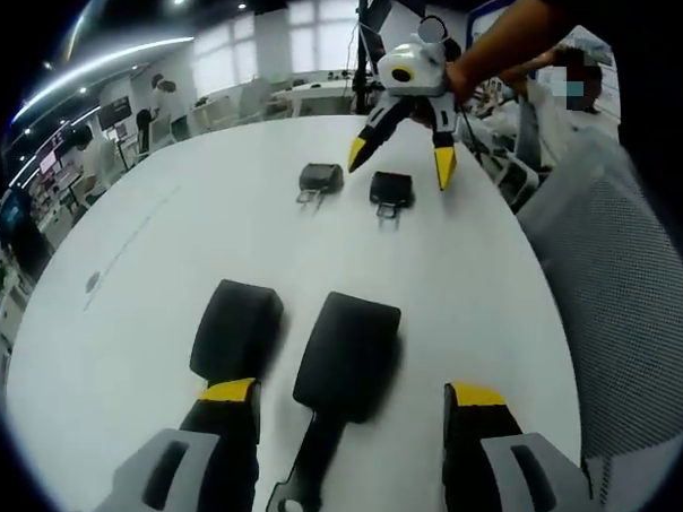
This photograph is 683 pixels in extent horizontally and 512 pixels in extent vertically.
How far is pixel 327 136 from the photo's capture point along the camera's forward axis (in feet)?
1.640

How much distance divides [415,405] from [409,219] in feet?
0.633

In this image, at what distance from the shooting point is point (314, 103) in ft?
7.373

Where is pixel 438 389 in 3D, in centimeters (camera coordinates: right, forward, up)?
(6.4, 13.2, -8.7)

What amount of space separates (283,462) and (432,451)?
0.091 metres

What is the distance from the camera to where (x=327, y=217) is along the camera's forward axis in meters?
0.267

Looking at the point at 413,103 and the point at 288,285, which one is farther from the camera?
the point at 413,103

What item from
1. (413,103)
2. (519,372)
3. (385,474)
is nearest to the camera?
(385,474)

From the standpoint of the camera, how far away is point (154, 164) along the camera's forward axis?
0.568 metres

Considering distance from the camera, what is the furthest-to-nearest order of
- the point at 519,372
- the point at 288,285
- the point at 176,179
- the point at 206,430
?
1. the point at 176,179
2. the point at 288,285
3. the point at 519,372
4. the point at 206,430

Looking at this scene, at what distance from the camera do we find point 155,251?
0.246 m

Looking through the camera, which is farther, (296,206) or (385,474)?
(296,206)

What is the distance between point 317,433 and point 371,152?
0.312 metres

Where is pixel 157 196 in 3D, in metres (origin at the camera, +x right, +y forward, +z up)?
(-0.370, 0.371, 0.128)

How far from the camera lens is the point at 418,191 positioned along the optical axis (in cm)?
30.8

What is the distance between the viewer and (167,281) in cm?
20.8

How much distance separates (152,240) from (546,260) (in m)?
0.522

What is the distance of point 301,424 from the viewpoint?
0.120 m

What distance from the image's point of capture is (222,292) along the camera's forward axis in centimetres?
15.7

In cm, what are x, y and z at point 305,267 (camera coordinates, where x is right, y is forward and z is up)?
(-3.2, 21.5, -1.0)

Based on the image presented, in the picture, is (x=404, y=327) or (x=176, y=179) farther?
(x=176, y=179)

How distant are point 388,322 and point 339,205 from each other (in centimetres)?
18.1

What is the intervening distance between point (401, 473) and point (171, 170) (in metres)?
0.698
